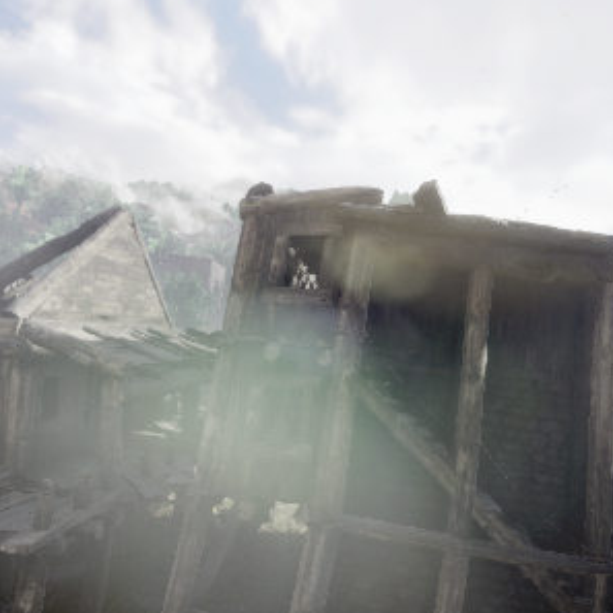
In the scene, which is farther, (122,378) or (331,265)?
(122,378)

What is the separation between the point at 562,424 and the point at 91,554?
975 cm

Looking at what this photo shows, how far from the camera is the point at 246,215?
12.6m

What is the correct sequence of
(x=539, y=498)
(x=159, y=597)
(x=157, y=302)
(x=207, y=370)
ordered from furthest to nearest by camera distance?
(x=157, y=302)
(x=207, y=370)
(x=159, y=597)
(x=539, y=498)

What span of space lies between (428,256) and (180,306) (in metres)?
43.3

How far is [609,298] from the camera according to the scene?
11.3 m

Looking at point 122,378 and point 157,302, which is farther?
point 157,302

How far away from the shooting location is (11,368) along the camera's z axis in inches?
546

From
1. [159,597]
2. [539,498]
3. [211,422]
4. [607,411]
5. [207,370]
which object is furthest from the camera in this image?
[207,370]

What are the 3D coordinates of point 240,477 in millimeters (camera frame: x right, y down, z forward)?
(-1154, 3066, 11932)

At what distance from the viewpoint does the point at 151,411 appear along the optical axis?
2223cm

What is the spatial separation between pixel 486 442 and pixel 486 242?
4328 mm

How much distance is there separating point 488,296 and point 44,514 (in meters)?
8.35

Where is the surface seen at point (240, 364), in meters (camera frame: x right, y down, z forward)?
(-1.19, 1.07, 12.25)

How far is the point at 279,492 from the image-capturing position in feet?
38.8

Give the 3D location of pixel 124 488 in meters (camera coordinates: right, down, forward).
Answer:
(-3.81, 3.85, 14.29)

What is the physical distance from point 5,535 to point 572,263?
1063 centimetres

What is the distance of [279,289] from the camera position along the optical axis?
12270 mm

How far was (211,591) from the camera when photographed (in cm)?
1608

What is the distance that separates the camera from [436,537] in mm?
11181

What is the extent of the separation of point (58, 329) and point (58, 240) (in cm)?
355

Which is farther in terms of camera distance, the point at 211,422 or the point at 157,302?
the point at 157,302

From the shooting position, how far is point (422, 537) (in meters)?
11.2
